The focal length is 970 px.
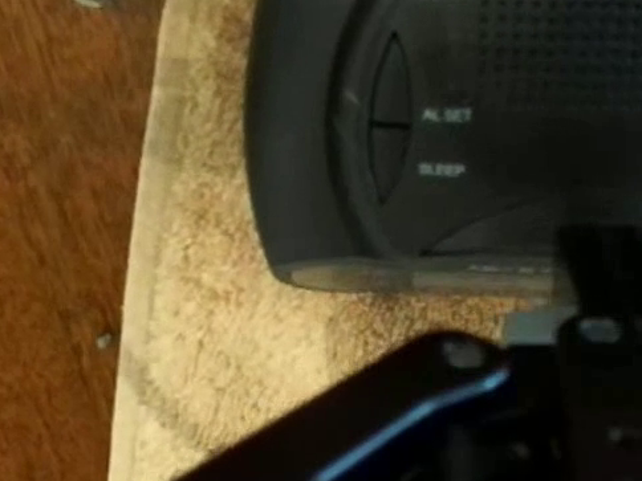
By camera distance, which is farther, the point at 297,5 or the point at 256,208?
the point at 256,208

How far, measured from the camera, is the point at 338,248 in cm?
20.2

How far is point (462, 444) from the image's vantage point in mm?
119

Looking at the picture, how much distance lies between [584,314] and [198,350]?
136mm

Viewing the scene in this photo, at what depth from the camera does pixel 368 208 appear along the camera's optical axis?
194 mm

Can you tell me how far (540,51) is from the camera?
0.575 feet

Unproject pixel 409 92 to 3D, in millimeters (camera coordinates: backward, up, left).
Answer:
(-182, 28, -17)

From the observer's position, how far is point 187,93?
22.1 centimetres

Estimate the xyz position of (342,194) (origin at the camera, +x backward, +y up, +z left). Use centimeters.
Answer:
(-19.4, 0.9, -0.5)

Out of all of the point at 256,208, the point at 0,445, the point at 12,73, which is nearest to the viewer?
the point at 256,208

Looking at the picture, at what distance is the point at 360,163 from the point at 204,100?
0.049 meters

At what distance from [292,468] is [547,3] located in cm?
10.7

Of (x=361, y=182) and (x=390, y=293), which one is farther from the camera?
(x=390, y=293)

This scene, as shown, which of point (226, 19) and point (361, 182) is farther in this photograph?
point (226, 19)

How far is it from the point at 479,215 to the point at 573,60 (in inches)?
1.42

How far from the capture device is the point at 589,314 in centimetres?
12.9

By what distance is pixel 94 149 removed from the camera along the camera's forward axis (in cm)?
23.3

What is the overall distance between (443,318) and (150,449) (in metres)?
0.084

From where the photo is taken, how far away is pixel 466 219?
192 millimetres

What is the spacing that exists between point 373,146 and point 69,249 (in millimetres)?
92

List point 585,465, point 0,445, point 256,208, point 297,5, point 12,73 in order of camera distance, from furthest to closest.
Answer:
point 0,445 > point 12,73 > point 256,208 > point 297,5 > point 585,465

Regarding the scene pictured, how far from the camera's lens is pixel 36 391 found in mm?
259

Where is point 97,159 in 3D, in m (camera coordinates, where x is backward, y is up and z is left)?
(-0.233, 0.019, 0.052)
